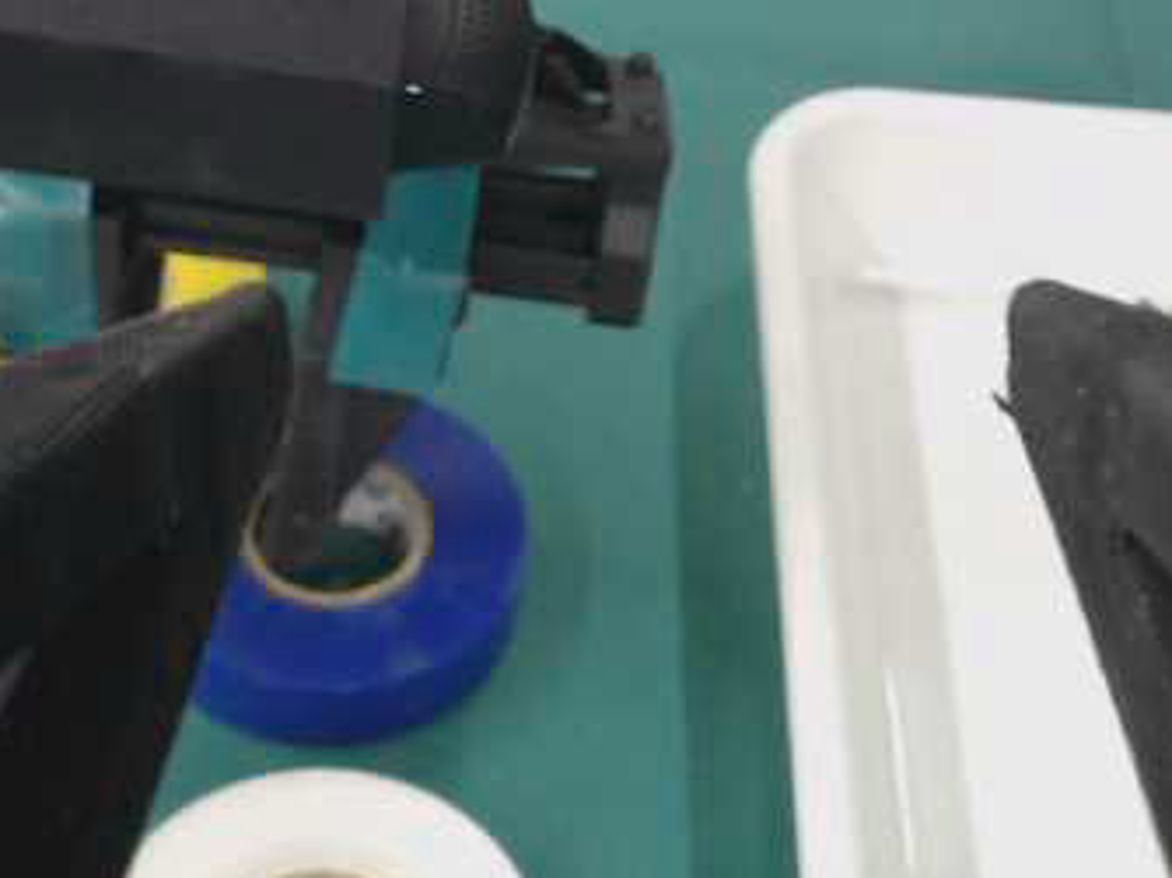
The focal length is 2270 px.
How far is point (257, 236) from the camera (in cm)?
33.8
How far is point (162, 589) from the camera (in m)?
0.133
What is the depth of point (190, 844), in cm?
37.0
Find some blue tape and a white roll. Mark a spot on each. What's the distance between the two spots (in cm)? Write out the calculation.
Blue tape: pixel (299, 673), depth ≈ 39.5 cm
White roll: pixel (306, 858), depth ≈ 37.3 cm
Difference in the image plane ≈ 2.7 cm
Depth difference = 39.5 − 37.3 = 2.2 cm
Total distance = √(difference in the image plane² + depth difference²) = √(2.7² + 2.2²) = 3.5 cm
